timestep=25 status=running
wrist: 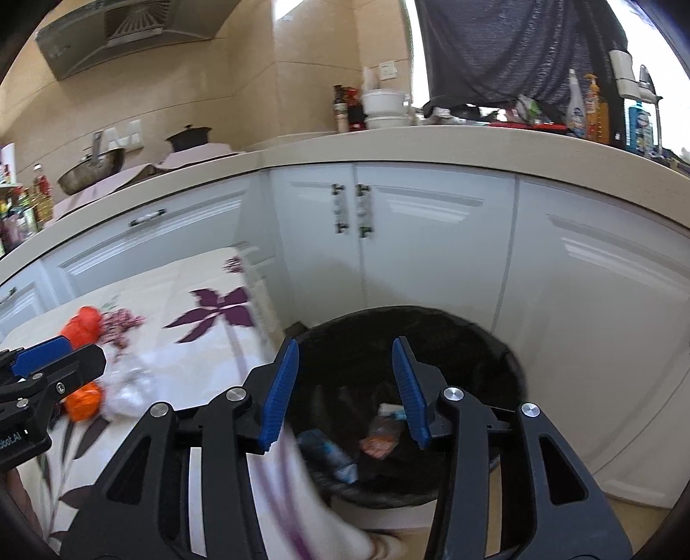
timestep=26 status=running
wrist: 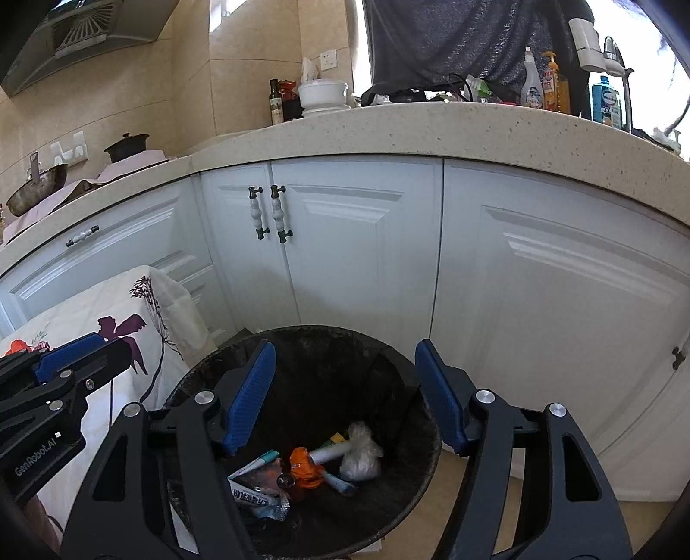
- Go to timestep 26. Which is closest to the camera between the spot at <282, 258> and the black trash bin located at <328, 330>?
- That would be the black trash bin located at <328, 330>.
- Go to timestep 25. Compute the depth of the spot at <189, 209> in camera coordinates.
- The depth is 67 cm.
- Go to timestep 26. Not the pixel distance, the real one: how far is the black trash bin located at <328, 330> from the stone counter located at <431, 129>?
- I'd say 26 cm.
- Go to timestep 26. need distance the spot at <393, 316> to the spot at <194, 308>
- Approximately 43 cm.
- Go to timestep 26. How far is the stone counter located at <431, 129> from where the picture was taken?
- Maybe 24 cm.
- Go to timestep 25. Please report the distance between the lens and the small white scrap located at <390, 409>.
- Looks like 36 cm.
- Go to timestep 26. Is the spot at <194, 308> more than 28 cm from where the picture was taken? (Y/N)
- Y
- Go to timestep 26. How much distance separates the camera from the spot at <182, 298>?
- I'd estimate 49 cm.
